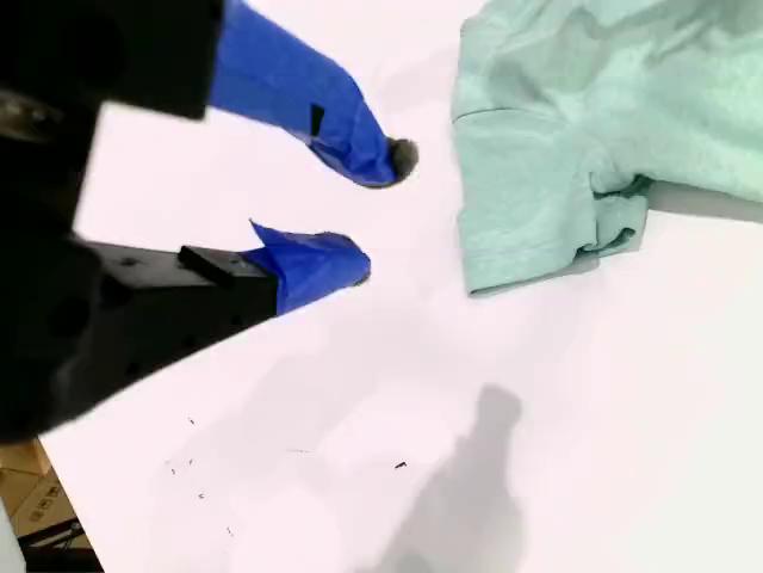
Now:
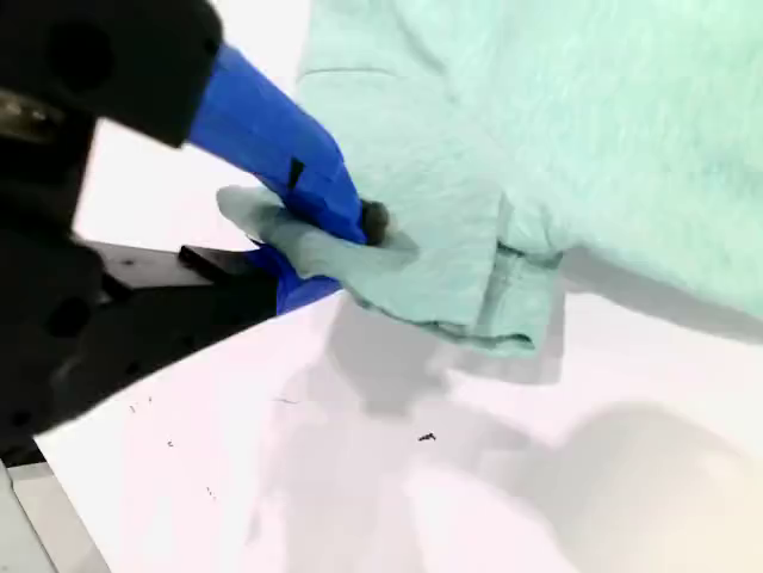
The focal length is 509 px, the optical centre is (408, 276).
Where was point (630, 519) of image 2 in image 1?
[517, 472]
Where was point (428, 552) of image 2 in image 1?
[392, 522]
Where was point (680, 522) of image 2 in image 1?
[544, 468]
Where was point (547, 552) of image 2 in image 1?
[469, 503]
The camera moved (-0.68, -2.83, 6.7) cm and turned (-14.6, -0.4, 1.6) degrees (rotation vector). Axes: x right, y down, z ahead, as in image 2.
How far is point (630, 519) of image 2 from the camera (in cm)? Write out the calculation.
Same point in image 1: (517, 472)
Lens distortion: too large to triangulate
Depth by eye ≈ 9.9 cm
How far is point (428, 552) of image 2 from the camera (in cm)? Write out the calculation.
Same point in image 1: (392, 522)
Lens distortion: too large to triangulate
Depth by eye ≈ 12.4 cm
